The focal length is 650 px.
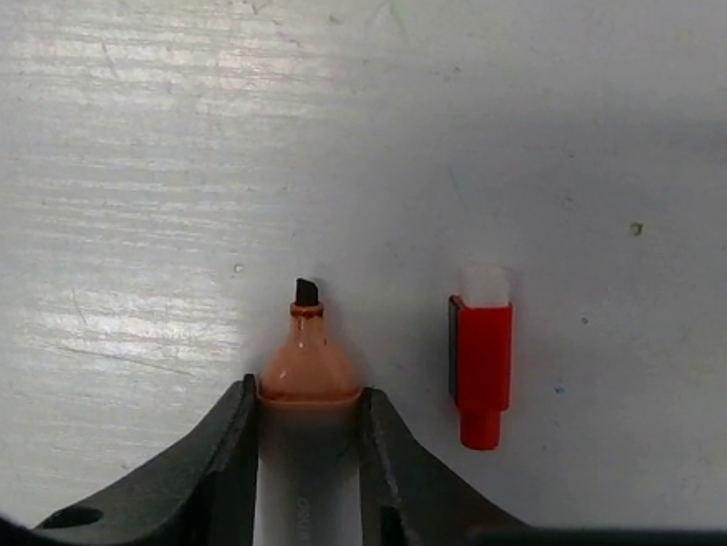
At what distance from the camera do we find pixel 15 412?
15.0cm

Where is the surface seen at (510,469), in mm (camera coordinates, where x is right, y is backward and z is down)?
(36, -156, 48)

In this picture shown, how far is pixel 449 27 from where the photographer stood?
5.37 inches

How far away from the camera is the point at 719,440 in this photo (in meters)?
0.155

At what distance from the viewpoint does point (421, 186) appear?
0.142 m

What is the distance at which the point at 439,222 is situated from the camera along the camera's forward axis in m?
0.144

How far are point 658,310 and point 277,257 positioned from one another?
8.7 cm

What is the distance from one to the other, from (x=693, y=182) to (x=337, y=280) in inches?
3.15

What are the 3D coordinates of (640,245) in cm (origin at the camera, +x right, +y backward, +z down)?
(6.1, -14.6, -0.6)

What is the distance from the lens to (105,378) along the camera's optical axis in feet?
0.489

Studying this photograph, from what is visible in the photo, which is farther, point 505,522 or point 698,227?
point 698,227

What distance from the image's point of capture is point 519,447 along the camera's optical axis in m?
0.155

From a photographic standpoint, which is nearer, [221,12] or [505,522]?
[505,522]

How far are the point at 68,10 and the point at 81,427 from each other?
9.3 cm

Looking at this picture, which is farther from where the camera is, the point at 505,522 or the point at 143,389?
the point at 143,389

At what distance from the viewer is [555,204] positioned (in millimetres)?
144

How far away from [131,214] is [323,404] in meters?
0.059

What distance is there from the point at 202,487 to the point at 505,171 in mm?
93

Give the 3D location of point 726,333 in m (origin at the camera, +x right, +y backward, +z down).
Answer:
(0.083, -0.150, 0.014)

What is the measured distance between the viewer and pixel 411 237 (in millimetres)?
144
